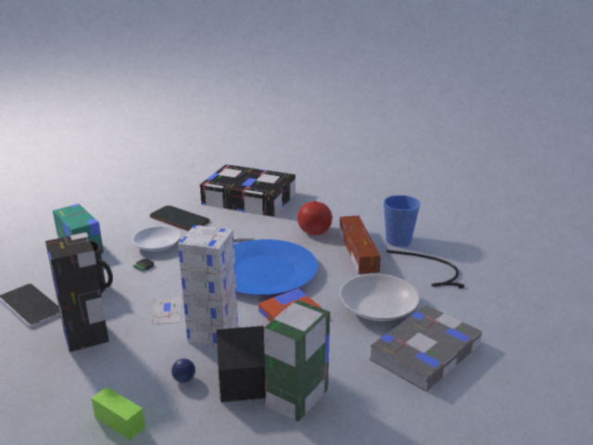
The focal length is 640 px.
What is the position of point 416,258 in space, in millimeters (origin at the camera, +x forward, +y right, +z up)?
(1423, 268, -80)

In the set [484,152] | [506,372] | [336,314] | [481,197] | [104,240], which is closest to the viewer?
[506,372]

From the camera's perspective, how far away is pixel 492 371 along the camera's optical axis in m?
1.083

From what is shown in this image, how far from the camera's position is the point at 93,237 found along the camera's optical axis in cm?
141.3

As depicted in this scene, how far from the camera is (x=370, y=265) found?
53.38 inches

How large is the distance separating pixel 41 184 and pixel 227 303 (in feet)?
3.061

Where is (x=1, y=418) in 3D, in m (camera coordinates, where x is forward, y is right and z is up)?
(0.985, -0.457, -0.303)

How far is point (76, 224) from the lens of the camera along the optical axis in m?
1.395

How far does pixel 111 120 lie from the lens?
7.538 ft

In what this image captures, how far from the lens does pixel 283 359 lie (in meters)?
0.940

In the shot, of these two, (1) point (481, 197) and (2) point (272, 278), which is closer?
(2) point (272, 278)

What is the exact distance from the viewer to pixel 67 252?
3.486ft

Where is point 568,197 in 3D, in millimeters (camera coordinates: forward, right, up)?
(1707, 729, 66)

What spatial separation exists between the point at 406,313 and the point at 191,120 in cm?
138.0

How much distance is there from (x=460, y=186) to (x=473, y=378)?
2.655 ft

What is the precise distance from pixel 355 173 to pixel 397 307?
2.249ft

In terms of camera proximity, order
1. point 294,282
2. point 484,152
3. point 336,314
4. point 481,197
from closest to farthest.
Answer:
1. point 336,314
2. point 294,282
3. point 481,197
4. point 484,152

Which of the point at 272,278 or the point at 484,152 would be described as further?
the point at 484,152

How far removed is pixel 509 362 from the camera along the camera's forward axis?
1.102m

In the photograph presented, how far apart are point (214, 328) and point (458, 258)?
0.598 m

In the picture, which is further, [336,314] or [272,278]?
[272,278]

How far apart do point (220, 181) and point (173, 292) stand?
44.3cm

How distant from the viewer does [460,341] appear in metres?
1.108
